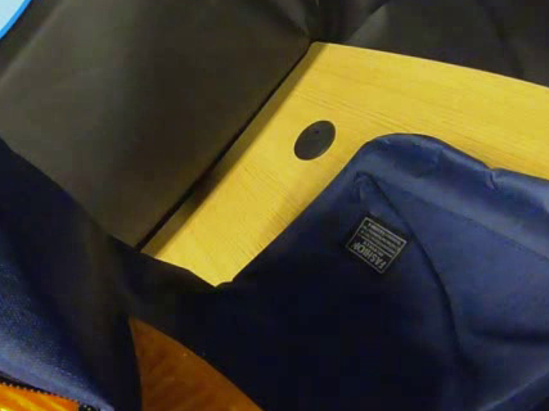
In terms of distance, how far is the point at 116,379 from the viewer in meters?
0.090

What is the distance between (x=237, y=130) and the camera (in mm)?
566

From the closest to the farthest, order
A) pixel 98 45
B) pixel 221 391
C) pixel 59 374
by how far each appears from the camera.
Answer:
pixel 59 374
pixel 221 391
pixel 98 45

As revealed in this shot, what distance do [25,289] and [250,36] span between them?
489 mm

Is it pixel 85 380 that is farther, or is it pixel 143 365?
pixel 143 365

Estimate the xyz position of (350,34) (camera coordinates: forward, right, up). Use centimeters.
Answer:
(57.1, 13.4, 27.9)

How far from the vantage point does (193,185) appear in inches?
22.35

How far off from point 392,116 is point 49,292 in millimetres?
432

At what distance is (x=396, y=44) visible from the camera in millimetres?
519

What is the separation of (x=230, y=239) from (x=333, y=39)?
0.364m

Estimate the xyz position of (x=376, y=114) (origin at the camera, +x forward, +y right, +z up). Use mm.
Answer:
(466, 125, 112)

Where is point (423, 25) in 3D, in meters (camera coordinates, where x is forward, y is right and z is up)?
(0.498, 0.230, 0.258)

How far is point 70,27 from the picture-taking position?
1.149ft

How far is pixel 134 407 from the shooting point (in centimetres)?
8.7

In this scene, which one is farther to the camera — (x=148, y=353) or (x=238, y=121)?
(x=238, y=121)

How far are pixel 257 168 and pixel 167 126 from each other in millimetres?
132

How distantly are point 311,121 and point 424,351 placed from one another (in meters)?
0.361

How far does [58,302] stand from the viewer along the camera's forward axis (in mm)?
90

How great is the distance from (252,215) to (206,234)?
2.73 inches

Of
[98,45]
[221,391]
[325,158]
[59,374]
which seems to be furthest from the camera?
[325,158]

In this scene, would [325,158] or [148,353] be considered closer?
[148,353]

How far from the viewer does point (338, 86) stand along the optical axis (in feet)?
1.725

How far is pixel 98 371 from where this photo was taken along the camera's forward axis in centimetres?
8.6
